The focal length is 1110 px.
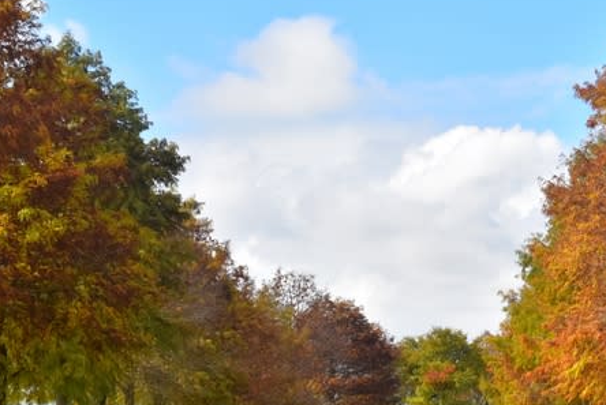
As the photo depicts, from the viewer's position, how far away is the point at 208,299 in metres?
42.8

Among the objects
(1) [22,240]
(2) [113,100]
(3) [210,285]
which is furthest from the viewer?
(3) [210,285]

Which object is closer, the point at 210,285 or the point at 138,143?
the point at 138,143

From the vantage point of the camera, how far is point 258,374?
172 ft

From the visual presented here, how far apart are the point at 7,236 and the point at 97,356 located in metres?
4.54

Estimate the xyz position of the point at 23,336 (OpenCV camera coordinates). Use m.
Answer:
(-4.64, 2.23, 18.73)

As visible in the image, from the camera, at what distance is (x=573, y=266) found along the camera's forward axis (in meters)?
25.0

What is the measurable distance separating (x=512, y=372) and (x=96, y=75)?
71.2ft

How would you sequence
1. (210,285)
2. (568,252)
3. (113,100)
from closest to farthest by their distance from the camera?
(568,252) → (113,100) → (210,285)

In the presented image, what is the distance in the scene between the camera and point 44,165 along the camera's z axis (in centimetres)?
1830

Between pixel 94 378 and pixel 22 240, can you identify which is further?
pixel 94 378

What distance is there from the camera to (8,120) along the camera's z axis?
17030mm

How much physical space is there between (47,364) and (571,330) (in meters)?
11.4

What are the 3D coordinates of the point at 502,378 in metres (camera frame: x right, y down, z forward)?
(8.87, 7.82, 48.45)

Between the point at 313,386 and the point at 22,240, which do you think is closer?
the point at 22,240

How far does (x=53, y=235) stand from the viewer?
17.8 meters

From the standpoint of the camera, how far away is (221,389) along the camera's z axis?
1788 inches

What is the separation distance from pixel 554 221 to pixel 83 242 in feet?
64.2

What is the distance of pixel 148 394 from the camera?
130ft

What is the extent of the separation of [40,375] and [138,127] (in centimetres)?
1044

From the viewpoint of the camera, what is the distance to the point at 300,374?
6414 cm

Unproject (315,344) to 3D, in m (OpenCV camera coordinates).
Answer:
(0.84, 9.20, 71.56)

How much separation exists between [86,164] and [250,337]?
32771 millimetres
